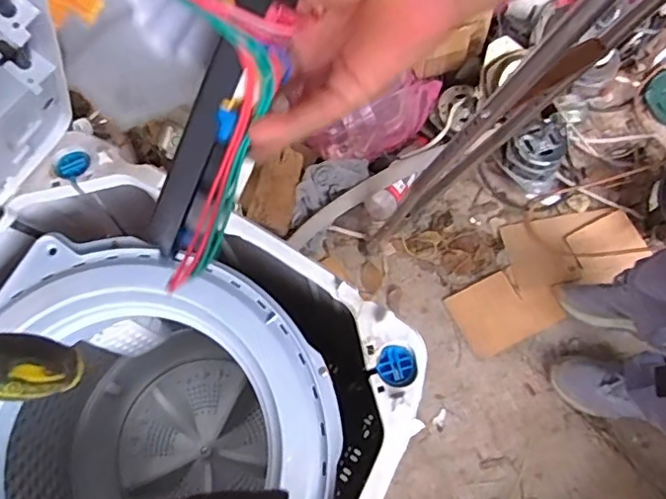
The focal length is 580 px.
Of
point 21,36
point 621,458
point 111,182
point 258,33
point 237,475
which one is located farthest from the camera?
point 621,458

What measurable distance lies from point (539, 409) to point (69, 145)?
95.7 cm

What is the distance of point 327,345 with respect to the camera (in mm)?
1148

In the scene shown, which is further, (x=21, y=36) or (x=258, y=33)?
(x=21, y=36)

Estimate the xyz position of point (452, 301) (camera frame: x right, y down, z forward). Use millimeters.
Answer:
(246, 108, 1205)

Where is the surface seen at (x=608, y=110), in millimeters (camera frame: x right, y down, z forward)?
(616, -312, 1312)

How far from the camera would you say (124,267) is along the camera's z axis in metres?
0.56

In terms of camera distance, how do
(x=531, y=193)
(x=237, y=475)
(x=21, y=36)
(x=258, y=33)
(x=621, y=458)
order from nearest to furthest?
(x=258, y=33), (x=21, y=36), (x=237, y=475), (x=621, y=458), (x=531, y=193)

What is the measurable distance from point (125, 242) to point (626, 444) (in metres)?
1.01

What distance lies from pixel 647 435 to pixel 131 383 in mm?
941

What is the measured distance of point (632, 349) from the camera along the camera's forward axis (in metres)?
1.13

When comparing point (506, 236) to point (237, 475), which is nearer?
point (237, 475)

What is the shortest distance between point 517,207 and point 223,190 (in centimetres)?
107.0

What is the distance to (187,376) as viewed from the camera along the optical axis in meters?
0.89

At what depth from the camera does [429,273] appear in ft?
3.99

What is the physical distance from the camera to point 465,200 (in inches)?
49.97

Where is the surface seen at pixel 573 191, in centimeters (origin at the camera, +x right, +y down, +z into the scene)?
(51.5, -12.5, 125.2)

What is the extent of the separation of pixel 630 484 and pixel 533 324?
1.142 ft

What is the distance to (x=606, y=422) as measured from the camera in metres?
1.13

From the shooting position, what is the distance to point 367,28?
28.9 centimetres

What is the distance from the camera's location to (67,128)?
1.840 feet

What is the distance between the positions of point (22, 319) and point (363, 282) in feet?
2.55

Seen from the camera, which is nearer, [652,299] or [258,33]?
[258,33]
